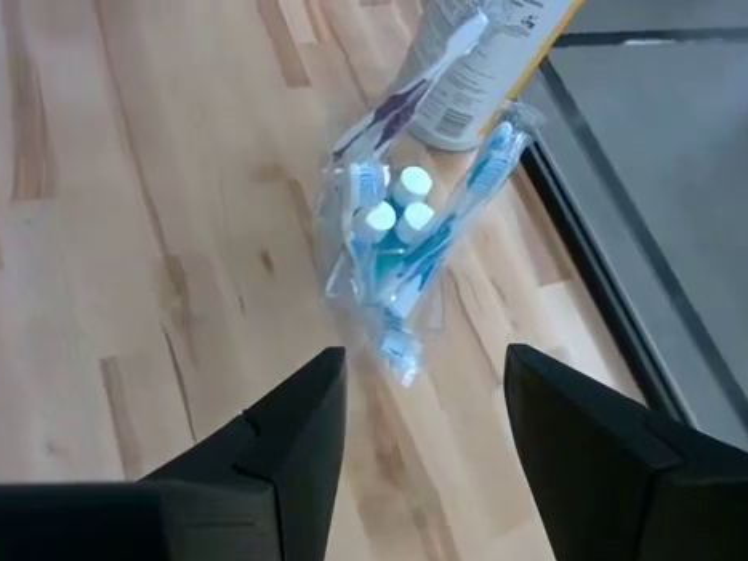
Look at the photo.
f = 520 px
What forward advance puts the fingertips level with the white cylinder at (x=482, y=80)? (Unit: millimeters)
Still 355 millimeters.

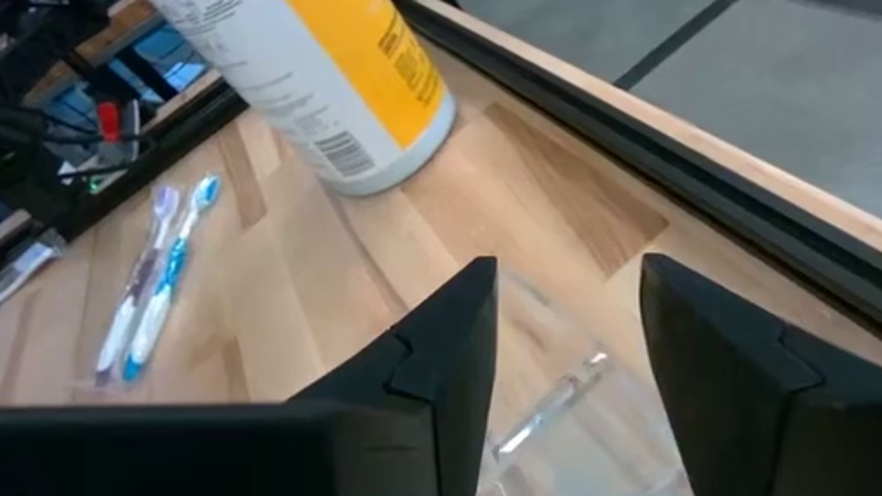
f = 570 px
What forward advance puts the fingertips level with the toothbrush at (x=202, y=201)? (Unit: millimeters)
Still 334 millimeters.

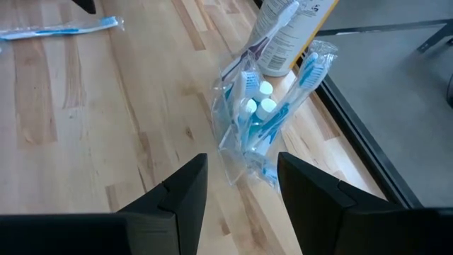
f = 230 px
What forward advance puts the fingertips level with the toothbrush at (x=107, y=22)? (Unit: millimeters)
Still 367 millimeters.

